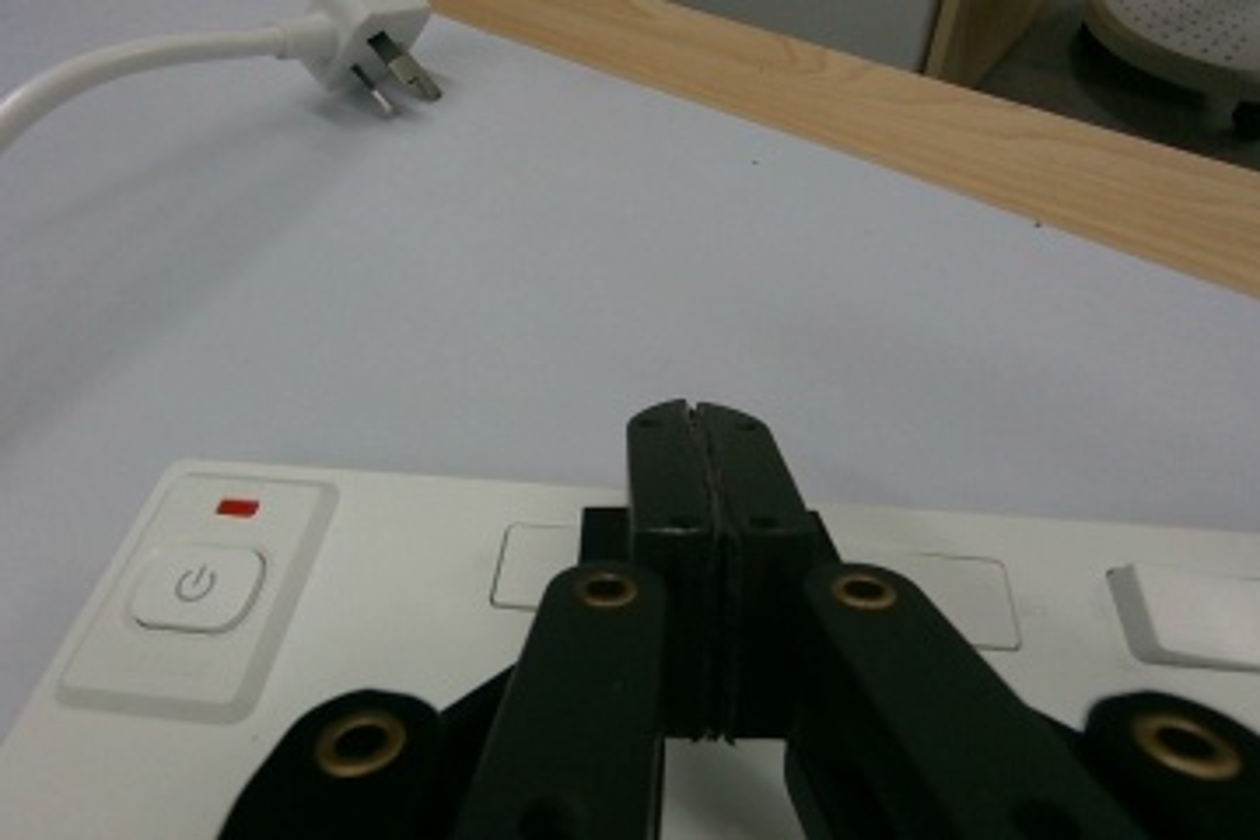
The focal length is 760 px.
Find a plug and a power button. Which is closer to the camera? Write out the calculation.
Plug: pixel (355, 54), depth: about 23.2 cm
Power button: pixel (201, 582), depth: about 11.2 cm
Comparison: 11.2 < 23.2
Closer to the camera: power button
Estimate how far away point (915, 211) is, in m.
0.202
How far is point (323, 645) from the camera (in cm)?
10.6
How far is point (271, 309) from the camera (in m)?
0.190
